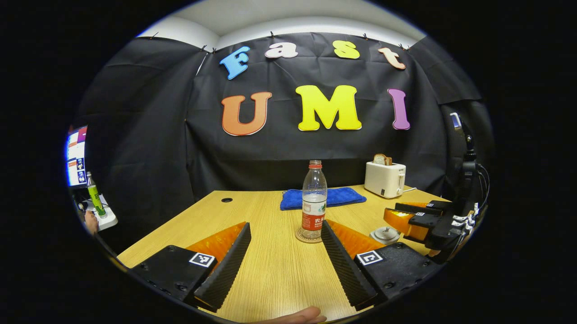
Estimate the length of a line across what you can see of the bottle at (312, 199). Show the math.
True size ~ 5.2 cm
Edge pixels: (302, 199), (326, 200)
Apparent size = sqrt((326 - 302)**2 + (200 - 199)**2) = 24 px
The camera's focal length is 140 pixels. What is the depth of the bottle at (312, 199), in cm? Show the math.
Distance = focal length * true size / apparent size = 140 * 5.2 / 24 = 30.3 cm
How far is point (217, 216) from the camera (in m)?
0.404
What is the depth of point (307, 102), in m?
0.670
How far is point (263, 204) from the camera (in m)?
0.525
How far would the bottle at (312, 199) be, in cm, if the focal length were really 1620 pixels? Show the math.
Distance = focal length * true size / apparent size = 1620 * 5.2 / 24 = 351.0 cm
